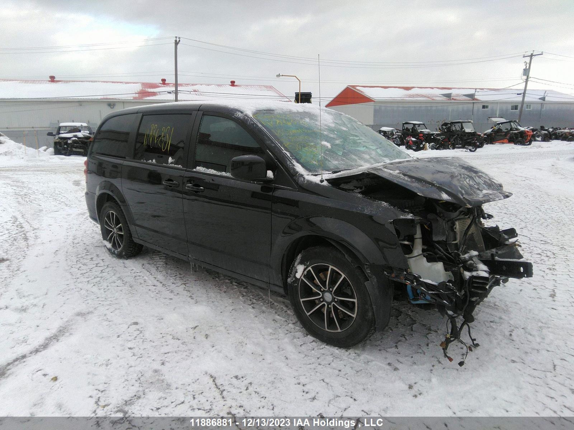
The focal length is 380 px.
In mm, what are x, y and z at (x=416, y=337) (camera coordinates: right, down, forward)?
(1024, 964, 2969)

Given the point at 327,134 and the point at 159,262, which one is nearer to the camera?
the point at 327,134

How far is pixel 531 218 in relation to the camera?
6.09 m

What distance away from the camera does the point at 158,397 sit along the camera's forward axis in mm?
2385

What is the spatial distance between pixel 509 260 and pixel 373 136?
1.92 m

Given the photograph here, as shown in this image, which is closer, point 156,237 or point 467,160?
point 156,237

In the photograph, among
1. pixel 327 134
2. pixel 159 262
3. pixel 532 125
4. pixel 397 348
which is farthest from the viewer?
pixel 532 125

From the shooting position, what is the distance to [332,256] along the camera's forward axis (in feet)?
8.95

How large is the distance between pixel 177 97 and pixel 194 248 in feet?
92.2

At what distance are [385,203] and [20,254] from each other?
190 inches

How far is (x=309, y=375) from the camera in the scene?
258 centimetres

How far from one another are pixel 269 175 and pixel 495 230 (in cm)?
206

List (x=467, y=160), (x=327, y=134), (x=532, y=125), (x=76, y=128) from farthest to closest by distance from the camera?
1. (x=532, y=125)
2. (x=76, y=128)
3. (x=467, y=160)
4. (x=327, y=134)

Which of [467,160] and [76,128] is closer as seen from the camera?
[467,160]

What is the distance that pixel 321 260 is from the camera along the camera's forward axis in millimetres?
2781

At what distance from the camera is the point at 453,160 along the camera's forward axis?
3.36 m

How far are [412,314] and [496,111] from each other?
51.4 meters

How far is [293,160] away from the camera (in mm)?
3016

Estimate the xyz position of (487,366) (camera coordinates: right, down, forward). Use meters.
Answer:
(1.39, 1.04, 2.60)

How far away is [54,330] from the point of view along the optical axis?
313 centimetres

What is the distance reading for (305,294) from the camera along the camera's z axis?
9.72ft

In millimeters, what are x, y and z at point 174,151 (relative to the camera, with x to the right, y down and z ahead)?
(-1127, -636, 3787)

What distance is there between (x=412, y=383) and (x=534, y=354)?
0.99 m
